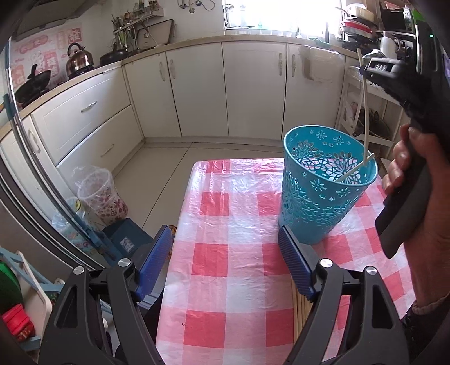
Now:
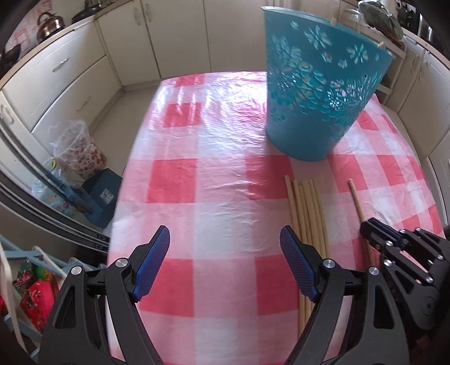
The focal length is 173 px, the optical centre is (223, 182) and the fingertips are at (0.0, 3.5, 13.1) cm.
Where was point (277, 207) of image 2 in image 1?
[282, 279]
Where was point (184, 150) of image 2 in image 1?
[217, 237]
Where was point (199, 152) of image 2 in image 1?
[229, 240]
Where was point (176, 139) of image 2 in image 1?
[211, 227]
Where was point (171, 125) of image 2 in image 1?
[206, 213]
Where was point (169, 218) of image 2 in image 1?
[208, 286]
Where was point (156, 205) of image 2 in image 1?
[199, 277]
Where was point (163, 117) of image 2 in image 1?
[199, 205]
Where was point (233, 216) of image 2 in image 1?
[252, 286]
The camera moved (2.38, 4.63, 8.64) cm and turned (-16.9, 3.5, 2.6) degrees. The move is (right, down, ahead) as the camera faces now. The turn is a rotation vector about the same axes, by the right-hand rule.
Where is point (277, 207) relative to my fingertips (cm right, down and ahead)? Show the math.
Same point in image 1: (282, 279)
Lens distortion: too large to triangulate
Estimated depth ~ 16.5 cm
Right of the camera ~ 5.3 cm
Down from the camera ~ 2.4 cm
Offset = (right, down, depth) - fingertips = (5.3, 2.4, 16.5) - (0.0, 3.5, 13.1) = (5.3, -1.1, 3.4) cm
Is that point where the fingertips would close? no
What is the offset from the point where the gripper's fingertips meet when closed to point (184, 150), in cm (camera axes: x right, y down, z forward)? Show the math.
Same point in image 1: (217, 237)
Lens distortion: too large to triangulate
Estimated depth ~ 20.3 cm
Right of the camera ~ -4.8 cm
Down from the camera ~ -3.8 cm
Offset = (right, down, depth) - fingertips = (-4.8, -3.8, 20.3) - (0.0, 3.5, 13.1) = (-4.8, -7.3, 7.2) cm
Is that point where the fingertips would close? no
